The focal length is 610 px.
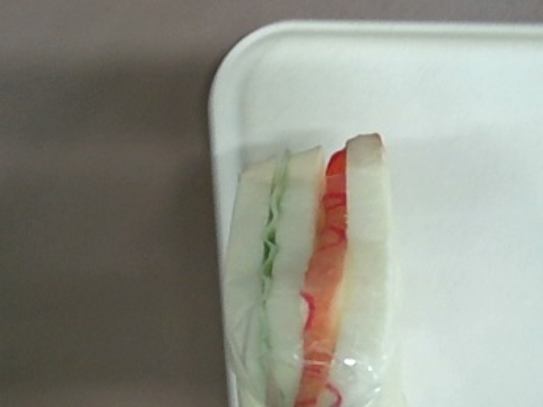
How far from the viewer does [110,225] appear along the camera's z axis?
281 mm

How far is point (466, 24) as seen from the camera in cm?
24.5

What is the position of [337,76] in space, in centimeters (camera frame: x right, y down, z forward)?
(2.8, -5.2, 25.3)

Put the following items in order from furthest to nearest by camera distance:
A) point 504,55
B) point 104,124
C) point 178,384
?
1. point 178,384
2. point 104,124
3. point 504,55

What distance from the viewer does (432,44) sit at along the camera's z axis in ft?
0.813

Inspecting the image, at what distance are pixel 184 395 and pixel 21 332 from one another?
0.268 ft

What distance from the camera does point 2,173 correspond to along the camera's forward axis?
278mm

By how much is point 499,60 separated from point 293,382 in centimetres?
17.1

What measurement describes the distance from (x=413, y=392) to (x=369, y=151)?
0.149m

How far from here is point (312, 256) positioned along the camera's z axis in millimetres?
171

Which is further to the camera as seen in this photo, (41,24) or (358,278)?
(41,24)

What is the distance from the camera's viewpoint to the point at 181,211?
0.277 m

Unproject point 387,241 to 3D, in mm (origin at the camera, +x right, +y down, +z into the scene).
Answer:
(33, 11, 172)

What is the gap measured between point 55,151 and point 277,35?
106mm

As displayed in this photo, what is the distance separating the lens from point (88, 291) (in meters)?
0.291

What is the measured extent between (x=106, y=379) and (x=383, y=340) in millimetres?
194

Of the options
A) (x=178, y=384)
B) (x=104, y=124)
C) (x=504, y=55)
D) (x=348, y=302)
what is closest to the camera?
(x=348, y=302)

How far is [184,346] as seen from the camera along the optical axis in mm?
296

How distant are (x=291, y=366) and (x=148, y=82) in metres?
0.156

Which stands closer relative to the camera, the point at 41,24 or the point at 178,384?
the point at 41,24

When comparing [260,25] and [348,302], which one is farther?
[260,25]

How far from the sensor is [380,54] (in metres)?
0.249

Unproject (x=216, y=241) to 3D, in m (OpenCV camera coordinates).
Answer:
(-0.024, 0.017, 0.279)
